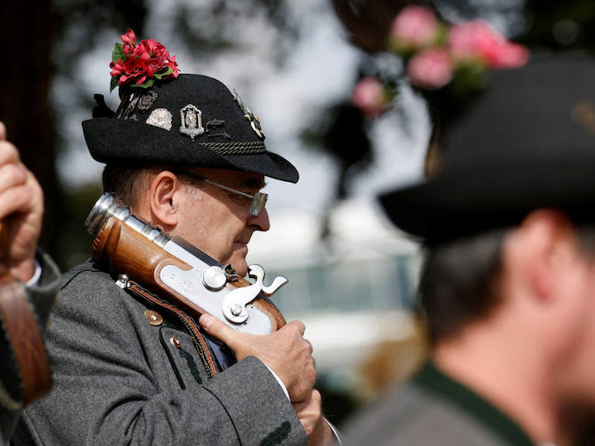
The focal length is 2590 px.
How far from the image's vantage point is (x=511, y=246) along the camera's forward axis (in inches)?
152

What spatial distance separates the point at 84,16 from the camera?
24.5m

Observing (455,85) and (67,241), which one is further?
(67,241)

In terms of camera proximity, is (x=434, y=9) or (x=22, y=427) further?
(x=22, y=427)

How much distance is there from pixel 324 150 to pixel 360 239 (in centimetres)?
338

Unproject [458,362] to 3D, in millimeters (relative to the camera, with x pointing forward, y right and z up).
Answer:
(3911, 242, -211)

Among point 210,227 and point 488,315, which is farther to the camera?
point 210,227

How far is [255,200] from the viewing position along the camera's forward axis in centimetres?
798

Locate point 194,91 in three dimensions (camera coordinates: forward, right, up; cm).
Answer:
(790, -31, 40)

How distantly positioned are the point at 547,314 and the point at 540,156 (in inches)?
9.5

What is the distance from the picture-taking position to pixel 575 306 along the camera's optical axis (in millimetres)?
3827

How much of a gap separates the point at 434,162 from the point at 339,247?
1359 cm

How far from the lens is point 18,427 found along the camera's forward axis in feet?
24.0

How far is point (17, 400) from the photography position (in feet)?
17.5

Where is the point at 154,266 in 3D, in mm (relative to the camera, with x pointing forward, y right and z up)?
(7291, -403, -122)

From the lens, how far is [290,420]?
6792 millimetres

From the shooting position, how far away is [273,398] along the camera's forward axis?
6.79 meters

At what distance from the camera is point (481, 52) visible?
3.94 m

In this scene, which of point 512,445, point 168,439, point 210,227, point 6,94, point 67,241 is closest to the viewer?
point 512,445

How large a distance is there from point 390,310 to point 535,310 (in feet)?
248

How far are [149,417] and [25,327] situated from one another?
1.35 meters

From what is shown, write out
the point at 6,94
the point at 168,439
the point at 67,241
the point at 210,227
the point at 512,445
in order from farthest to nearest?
the point at 67,241
the point at 6,94
the point at 210,227
the point at 168,439
the point at 512,445

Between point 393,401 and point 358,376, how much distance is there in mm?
38120
